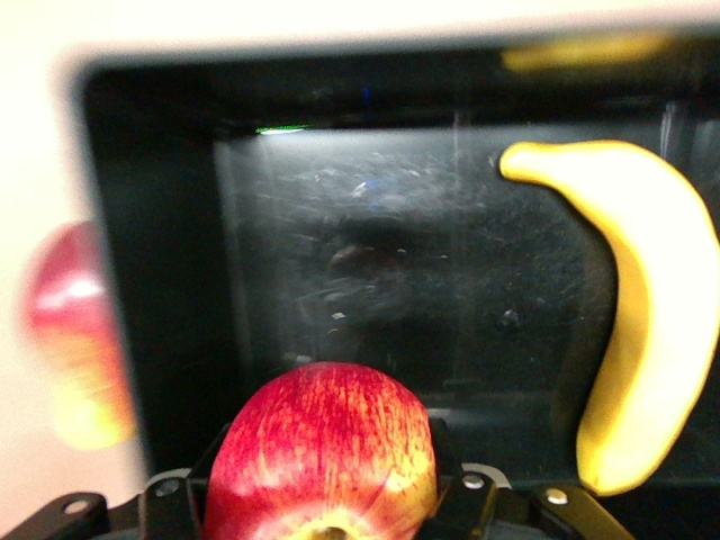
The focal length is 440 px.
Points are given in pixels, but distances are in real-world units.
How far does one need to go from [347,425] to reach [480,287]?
142 mm

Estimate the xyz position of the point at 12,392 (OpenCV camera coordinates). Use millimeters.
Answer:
(-216, 72, 266)

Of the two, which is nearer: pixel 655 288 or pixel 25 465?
pixel 655 288

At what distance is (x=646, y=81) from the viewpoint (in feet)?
0.564

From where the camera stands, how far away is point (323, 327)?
244mm

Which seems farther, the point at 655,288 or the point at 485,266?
the point at 485,266

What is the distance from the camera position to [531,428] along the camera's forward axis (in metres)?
0.256

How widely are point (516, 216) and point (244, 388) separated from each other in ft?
0.588

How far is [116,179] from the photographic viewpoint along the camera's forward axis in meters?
0.147

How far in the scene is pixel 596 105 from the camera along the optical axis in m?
0.206

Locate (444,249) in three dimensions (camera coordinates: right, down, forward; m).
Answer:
(0.043, -0.014, 0.231)

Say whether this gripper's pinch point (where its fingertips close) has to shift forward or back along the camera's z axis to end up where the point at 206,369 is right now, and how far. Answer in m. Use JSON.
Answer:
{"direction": "forward", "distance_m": 0.046}

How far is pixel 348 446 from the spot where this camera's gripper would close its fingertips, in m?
0.058

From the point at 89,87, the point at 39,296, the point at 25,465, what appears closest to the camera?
the point at 89,87

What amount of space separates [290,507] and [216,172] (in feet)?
0.554

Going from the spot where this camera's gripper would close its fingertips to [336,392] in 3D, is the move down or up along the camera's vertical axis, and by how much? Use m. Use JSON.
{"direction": "up", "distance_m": 0.028}

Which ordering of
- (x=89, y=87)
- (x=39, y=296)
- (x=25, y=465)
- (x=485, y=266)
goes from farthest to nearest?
(x=25, y=465) > (x=485, y=266) > (x=39, y=296) > (x=89, y=87)

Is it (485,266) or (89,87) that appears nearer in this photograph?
(89,87)

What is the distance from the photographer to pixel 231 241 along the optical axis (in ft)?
0.762

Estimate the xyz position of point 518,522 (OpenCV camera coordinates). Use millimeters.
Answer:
(37, 59, 103)

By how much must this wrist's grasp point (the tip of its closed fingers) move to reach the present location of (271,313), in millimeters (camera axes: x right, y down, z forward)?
(-41, -41, 79)

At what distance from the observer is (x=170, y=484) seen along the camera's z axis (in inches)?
4.47

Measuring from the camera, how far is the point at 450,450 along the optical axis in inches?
5.16

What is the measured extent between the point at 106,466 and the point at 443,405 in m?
0.219

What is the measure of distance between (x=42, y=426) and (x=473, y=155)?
306 mm

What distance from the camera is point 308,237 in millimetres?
232

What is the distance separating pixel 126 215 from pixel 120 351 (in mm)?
48
